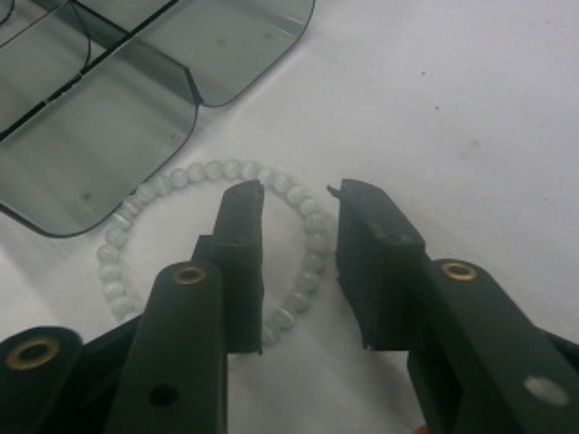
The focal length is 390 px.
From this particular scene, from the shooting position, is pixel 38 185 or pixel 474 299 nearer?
pixel 474 299

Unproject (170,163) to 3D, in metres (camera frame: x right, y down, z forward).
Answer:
(-0.039, -0.018, 0.128)

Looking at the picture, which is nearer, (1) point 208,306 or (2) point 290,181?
(1) point 208,306

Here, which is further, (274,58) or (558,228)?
(274,58)

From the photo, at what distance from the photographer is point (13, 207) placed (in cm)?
12.4

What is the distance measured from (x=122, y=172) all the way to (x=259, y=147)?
4.6cm

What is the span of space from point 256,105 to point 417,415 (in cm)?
10.4

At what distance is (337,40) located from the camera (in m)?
0.15

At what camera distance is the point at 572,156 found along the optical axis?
11.7cm

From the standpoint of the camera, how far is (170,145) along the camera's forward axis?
0.13 m

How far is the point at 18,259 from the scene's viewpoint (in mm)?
116

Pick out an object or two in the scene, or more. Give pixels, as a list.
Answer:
- white beaded bracelet [196, 172]

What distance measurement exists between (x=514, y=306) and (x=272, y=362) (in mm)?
58

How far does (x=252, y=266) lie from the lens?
72mm

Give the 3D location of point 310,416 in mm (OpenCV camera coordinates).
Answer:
(5, 47, 92)

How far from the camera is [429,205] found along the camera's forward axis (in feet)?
0.38

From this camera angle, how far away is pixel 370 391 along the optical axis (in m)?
0.09

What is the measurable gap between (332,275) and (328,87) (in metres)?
0.07
